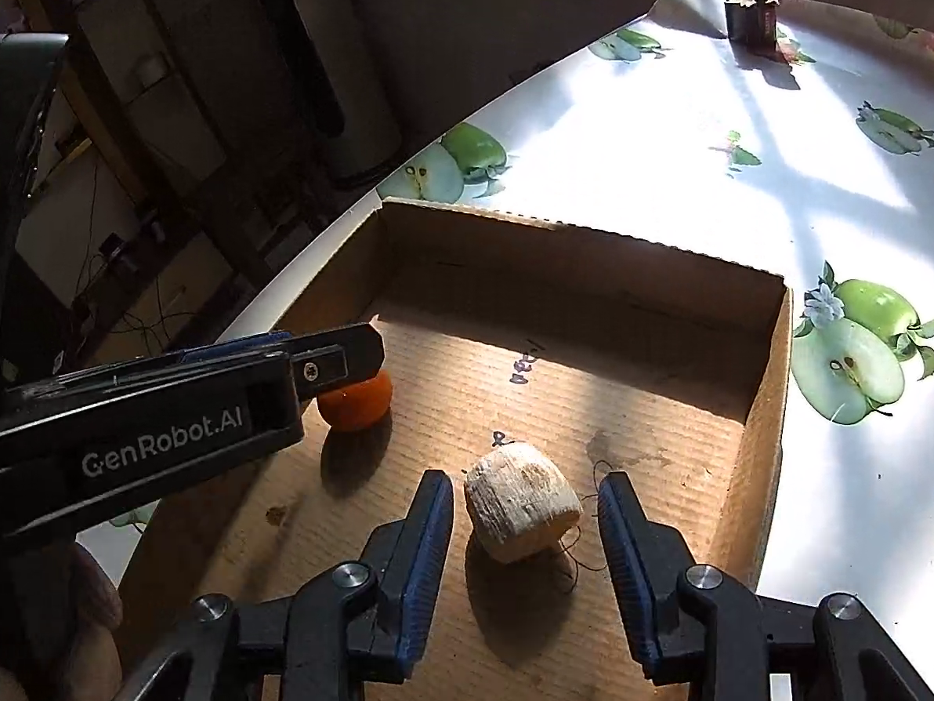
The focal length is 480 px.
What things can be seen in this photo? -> Cardboard box, pale chunk, orange round object, black grippers, apple-print tablecloth, part of a hand
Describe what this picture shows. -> Black gripper jaws reach toward a pale, rough chunk in a shallow cardboard box, while another black gripper is by an orange round object, all on a sunlit table with an apple-patterned cover.
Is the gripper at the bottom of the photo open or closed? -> Open
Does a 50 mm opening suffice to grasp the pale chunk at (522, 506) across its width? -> yep
